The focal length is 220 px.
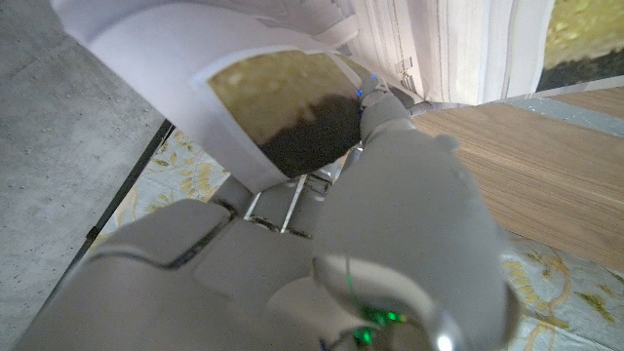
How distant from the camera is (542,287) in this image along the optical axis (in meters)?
0.38

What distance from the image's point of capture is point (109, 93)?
0.53m

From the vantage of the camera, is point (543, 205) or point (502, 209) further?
point (502, 209)

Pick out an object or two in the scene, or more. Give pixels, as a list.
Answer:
- cloth (284, 108)

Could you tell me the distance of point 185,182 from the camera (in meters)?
0.52

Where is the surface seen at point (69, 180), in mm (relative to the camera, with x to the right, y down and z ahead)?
(-578, -5, 508)

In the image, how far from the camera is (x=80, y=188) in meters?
0.53

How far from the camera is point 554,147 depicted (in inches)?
11.13

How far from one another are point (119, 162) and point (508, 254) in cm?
94.8

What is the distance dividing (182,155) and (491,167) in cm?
65.0

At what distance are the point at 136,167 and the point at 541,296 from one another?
87.4 centimetres

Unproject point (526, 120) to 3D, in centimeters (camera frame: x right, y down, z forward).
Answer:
(26.1, -7.2, 26.9)

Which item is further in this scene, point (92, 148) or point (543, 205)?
point (92, 148)

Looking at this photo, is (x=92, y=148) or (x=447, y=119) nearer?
(x=447, y=119)

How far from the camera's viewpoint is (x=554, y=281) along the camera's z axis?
1.278 feet

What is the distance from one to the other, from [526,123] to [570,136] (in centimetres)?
5.0

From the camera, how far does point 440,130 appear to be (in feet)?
1.07

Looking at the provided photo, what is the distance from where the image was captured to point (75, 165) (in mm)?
511
